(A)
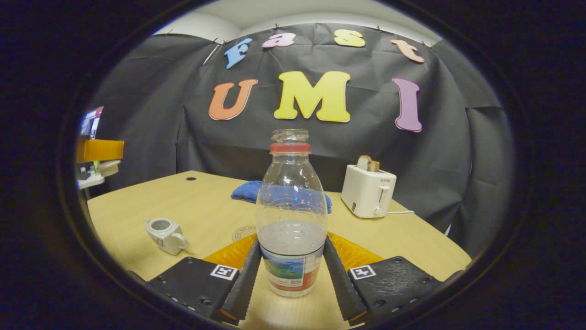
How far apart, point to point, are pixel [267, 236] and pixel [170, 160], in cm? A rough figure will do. Approx. 112cm.
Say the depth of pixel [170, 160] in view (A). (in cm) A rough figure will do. Approx. 79cm.
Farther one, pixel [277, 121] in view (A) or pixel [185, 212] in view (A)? Pixel [277, 121] in view (A).
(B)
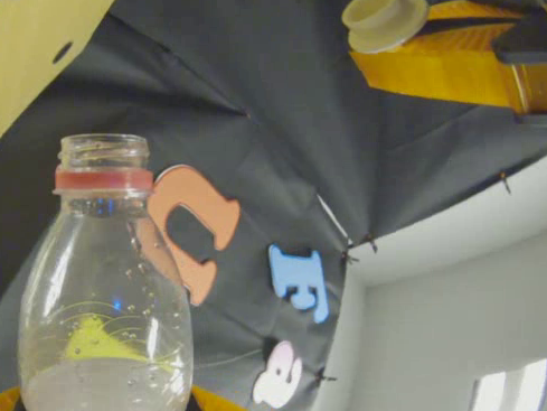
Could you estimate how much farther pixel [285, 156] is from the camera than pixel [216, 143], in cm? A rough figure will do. Approx. 27cm.
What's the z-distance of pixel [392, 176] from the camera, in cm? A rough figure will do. Approx. 149cm.
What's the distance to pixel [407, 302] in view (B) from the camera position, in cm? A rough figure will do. Approx. 284cm.
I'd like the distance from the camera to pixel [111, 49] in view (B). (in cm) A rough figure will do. Approx. 80cm.
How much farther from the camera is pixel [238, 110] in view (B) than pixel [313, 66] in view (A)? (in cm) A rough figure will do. 52cm.
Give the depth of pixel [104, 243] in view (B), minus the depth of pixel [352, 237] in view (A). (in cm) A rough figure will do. -22cm.
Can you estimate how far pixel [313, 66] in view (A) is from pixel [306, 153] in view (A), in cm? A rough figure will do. Approx. 79cm.
